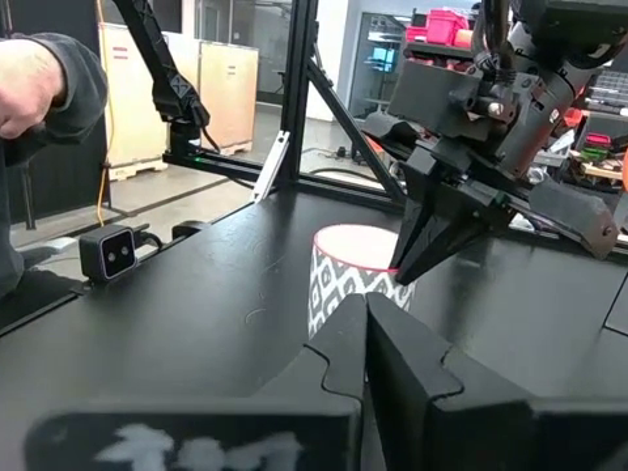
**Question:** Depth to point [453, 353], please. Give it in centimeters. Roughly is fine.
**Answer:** 7

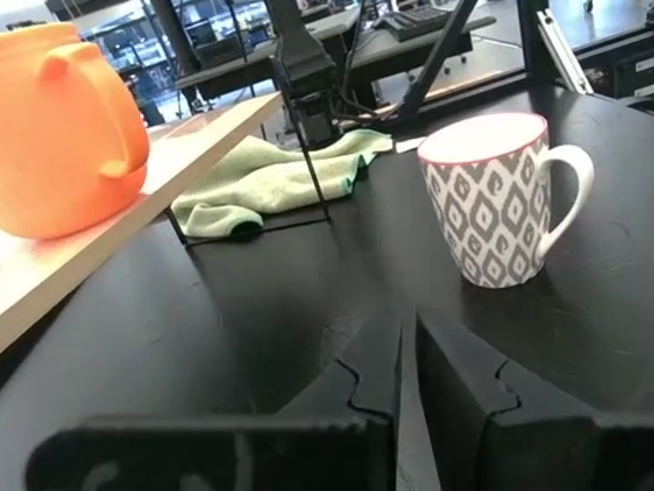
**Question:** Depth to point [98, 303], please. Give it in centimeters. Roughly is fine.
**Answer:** 53

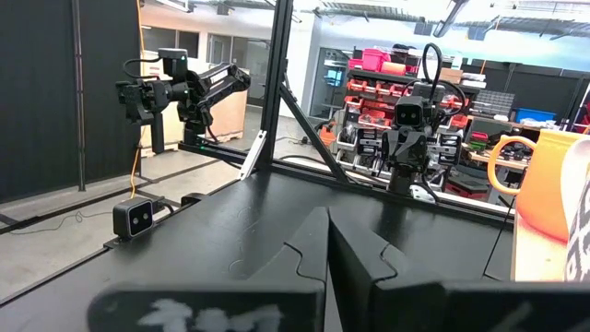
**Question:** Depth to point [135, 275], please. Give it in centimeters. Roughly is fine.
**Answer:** 35

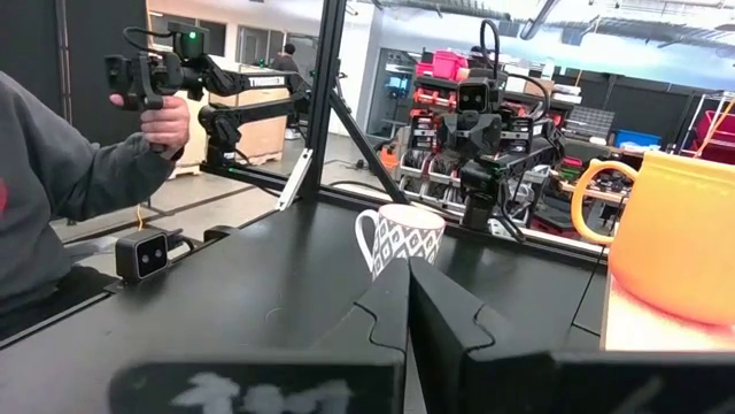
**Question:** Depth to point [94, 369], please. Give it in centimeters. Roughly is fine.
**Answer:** 29

